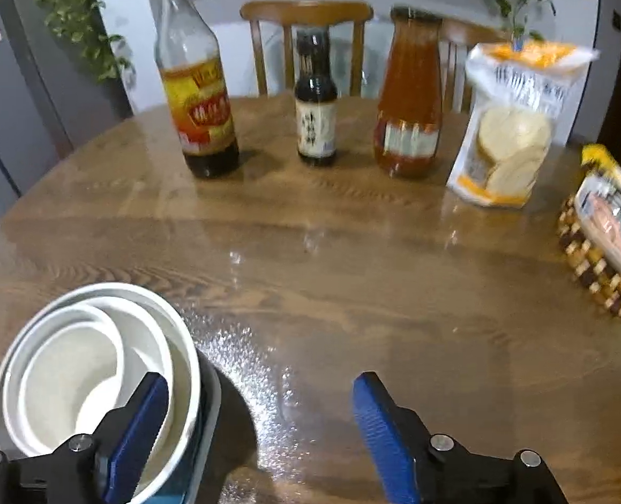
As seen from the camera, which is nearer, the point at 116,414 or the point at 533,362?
the point at 116,414

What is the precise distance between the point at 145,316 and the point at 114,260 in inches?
6.60

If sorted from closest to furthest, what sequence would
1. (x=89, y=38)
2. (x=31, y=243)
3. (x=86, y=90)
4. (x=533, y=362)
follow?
1. (x=533, y=362)
2. (x=31, y=243)
3. (x=89, y=38)
4. (x=86, y=90)

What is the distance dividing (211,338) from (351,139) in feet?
1.012

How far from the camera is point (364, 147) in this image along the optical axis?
402mm

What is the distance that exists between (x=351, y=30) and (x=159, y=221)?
107.4 cm

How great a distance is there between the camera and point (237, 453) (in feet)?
0.561

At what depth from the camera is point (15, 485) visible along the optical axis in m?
0.040

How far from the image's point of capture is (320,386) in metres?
0.203

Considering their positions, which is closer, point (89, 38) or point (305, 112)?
point (305, 112)

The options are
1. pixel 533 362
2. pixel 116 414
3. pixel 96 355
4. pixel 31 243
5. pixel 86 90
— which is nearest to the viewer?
pixel 116 414

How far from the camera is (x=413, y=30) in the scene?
24.4 centimetres

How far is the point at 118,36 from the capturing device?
0.923 metres

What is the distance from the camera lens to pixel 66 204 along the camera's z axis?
0.348 meters

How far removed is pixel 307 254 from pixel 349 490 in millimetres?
186

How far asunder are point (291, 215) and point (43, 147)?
1133mm

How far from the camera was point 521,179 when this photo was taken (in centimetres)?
29.6

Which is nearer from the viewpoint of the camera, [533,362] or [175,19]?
[533,362]

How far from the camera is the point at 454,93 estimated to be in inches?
40.44

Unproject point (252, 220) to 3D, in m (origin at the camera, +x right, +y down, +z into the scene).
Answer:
(-0.054, -0.030, 0.308)

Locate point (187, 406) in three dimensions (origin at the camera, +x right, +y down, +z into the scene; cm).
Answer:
(-5.4, 6.9, 12.9)

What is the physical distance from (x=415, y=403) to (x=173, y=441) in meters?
0.152

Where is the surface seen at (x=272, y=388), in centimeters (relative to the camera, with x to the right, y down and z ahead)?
(-2.3, 8.9, 20.2)
